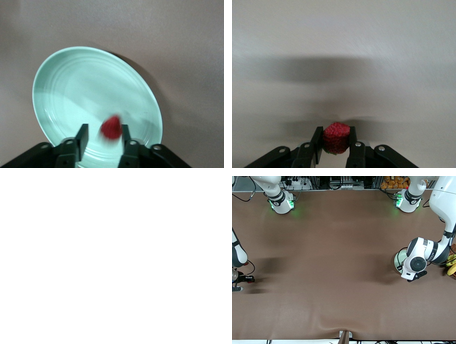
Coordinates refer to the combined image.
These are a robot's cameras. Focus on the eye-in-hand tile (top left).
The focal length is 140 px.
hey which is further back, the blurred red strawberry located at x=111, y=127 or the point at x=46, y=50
The point at x=46, y=50 sits farther back.
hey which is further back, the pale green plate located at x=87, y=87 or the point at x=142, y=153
The pale green plate located at x=87, y=87 sits farther back.
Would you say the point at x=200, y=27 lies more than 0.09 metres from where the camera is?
yep
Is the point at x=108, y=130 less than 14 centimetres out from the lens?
nope
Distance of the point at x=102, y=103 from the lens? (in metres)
0.199 metres from the camera.
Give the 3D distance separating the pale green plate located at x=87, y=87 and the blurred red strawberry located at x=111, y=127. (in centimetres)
Around 6.6 centimetres.
